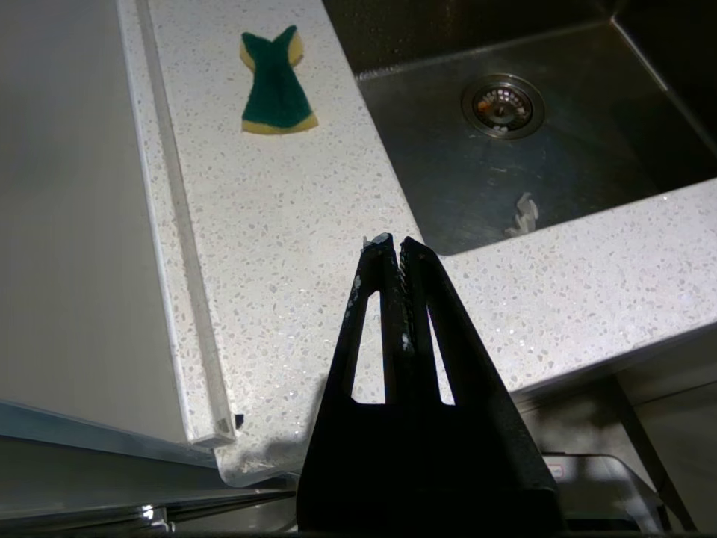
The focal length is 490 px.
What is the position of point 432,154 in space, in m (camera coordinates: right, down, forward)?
(0.082, -0.128, 0.551)

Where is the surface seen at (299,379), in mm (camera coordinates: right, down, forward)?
(-29, 54, 239)

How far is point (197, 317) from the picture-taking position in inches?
9.99

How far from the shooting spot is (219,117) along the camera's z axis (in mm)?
312

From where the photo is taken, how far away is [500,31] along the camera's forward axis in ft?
2.03

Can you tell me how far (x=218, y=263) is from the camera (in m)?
0.27

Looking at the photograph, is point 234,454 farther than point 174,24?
No

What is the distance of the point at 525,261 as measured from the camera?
0.28m

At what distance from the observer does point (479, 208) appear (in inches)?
20.41

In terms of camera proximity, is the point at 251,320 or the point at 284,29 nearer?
the point at 251,320

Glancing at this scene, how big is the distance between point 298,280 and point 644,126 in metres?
0.52

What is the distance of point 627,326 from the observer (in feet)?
0.86

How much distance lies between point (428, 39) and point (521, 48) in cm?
13.3

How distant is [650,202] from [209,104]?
0.28 metres

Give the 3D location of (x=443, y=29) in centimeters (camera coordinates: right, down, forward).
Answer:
(10.1, -28.6, 58.9)

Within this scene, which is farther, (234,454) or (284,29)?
(284,29)

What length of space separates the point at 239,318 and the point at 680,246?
25.9cm

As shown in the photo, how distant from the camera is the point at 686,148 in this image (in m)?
0.57

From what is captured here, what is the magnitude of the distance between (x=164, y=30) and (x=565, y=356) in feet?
1.10

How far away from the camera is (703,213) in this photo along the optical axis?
304mm

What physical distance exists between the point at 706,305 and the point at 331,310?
21.1 centimetres
